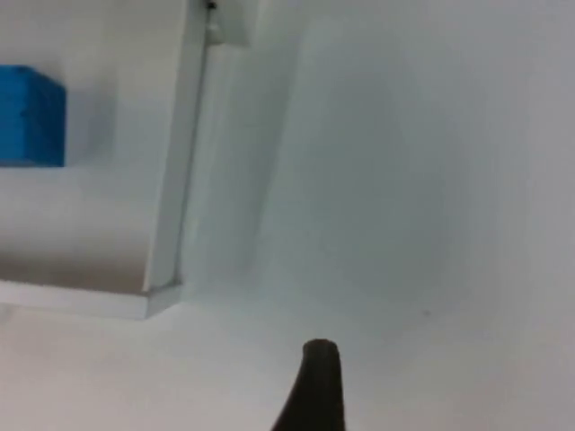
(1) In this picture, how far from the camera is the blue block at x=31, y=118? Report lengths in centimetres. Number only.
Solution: 31.0
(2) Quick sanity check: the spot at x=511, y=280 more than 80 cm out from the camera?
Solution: no
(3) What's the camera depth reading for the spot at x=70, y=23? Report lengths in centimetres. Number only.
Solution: 37.4
